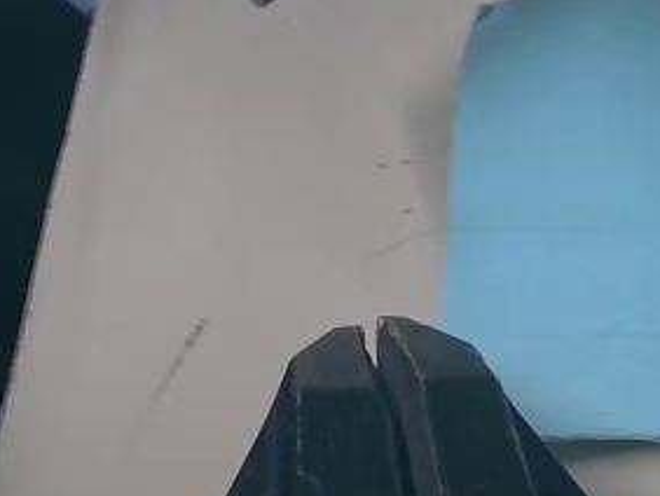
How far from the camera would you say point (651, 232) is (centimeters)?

10.5 centimeters

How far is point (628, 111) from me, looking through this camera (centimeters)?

11.4 centimeters

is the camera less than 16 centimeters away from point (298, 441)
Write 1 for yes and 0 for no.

1

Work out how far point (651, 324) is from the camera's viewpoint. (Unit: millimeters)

100 millimeters

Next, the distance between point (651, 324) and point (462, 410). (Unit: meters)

0.036 meters

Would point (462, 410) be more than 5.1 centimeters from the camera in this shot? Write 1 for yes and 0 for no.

1

